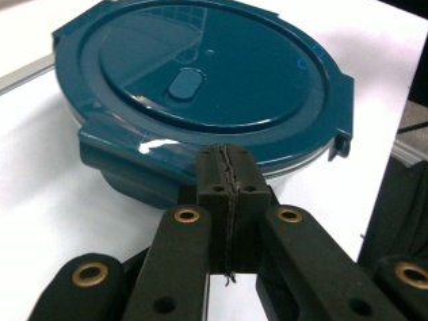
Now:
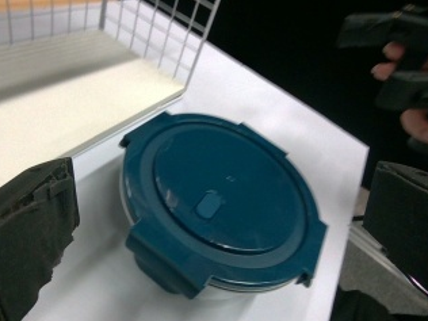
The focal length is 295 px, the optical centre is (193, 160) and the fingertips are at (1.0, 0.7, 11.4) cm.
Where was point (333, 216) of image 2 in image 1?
[385, 88]
